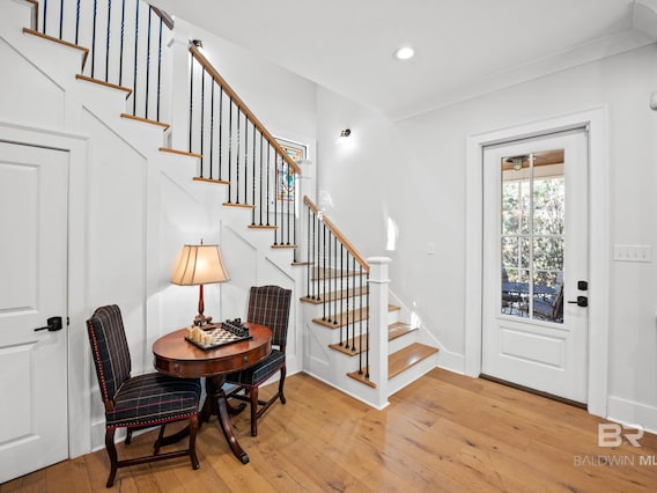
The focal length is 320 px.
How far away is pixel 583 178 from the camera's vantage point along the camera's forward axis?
101 inches

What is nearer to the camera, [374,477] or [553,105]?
[374,477]

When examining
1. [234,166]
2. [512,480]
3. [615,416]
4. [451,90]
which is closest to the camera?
[512,480]

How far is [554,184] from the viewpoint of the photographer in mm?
2718

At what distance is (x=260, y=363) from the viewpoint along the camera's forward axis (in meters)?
2.38

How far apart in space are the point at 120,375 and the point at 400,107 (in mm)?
3539

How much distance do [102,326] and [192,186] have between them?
3.89 feet

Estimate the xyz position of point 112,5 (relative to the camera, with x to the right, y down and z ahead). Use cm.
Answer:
(-213, -238, 319)

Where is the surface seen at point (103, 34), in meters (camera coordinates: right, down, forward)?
(-2.17, -2.05, 3.12)

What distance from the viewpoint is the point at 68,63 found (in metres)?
2.00

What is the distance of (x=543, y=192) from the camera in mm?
2778

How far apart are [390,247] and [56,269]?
3092mm

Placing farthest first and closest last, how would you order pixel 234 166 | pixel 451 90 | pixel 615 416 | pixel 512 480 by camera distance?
1. pixel 234 166
2. pixel 451 90
3. pixel 615 416
4. pixel 512 480

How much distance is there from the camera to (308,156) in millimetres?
4951

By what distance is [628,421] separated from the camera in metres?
2.32

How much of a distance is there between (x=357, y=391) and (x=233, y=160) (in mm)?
3118

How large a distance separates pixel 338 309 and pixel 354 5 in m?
2.59

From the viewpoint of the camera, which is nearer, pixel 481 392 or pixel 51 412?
pixel 51 412

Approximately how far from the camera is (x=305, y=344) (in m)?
3.28

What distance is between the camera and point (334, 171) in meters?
4.69

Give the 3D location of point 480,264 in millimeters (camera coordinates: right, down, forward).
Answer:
(1504, 177, 3135)

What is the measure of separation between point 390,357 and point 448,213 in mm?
1585

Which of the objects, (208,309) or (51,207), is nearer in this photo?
(51,207)
